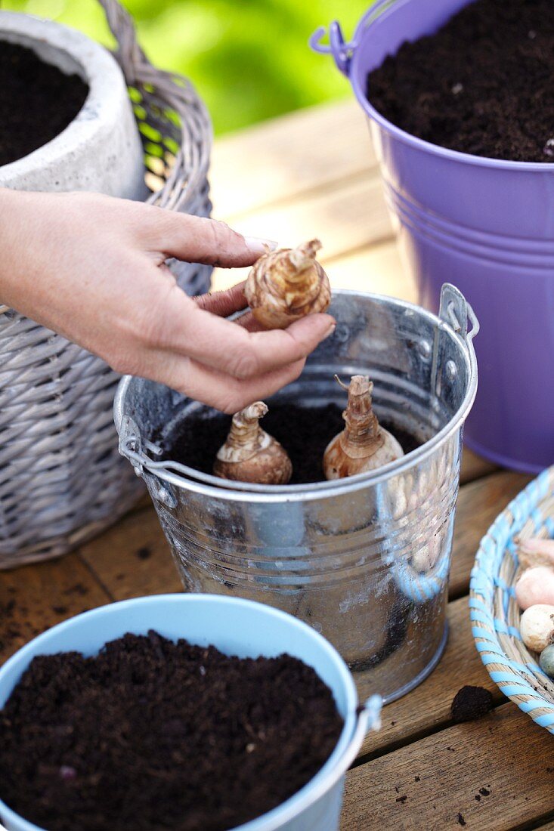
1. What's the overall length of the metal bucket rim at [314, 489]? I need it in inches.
approx. 6in
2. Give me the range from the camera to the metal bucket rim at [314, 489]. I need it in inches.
approx. 26in
